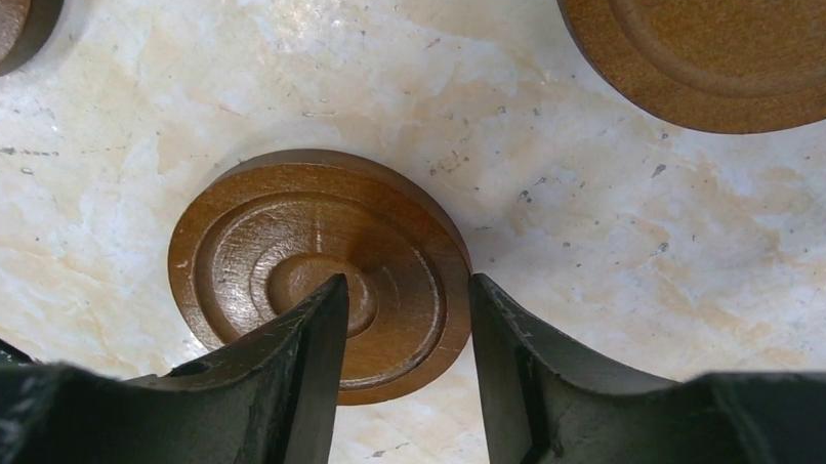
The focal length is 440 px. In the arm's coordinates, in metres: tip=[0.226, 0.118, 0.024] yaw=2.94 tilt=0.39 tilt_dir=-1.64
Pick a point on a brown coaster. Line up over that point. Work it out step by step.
Brown coaster: at (310, 213)
Spot straight below the gripper: (409, 276)
Error right in the image ≈ -0.032 m
Error up in the image ≈ 0.023 m
Image right, in the arm's axes = (cos(yaw), sin(yaw)) = (cos(2.94), sin(2.94)) = (-0.980, 0.200)
Image up, in the arm's axes = (-sin(yaw), cos(yaw)) = (-0.200, -0.980)
Move = error right · image right + error up · image up = -0.032 · (-0.980, 0.200) + 0.023 · (-0.200, -0.980) = (0.027, -0.029) m
Goal = tip + move = (0.226, 0.118) + (0.027, -0.029) = (0.253, 0.089) m
Distance to move = √(0.027² + (-0.029)²) = 0.040 m
Lined up before moving (within 0.02 m)? 0.040 ≥ 0.02, so no
